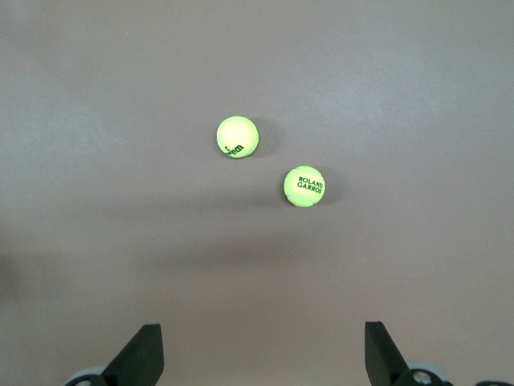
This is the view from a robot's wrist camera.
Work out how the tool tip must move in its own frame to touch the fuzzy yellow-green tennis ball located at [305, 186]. right 4.4 cm, up 4.2 cm and forward 39.4 cm
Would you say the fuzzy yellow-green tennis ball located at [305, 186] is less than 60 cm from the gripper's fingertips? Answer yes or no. yes
